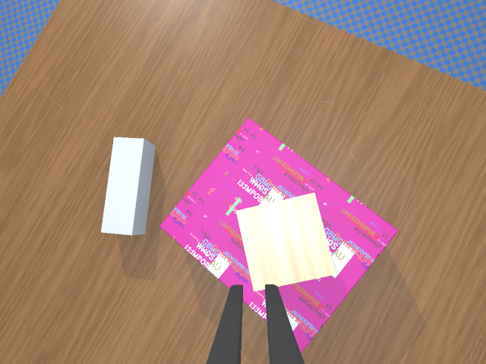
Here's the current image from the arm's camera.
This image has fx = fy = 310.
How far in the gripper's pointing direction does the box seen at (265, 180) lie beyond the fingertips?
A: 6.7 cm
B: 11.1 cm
B: 11.1 cm
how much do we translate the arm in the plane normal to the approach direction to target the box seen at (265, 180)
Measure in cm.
right by 1.0 cm / up by 1.4 cm
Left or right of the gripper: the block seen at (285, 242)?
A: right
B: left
A: right
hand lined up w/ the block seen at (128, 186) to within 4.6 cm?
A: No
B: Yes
A: No
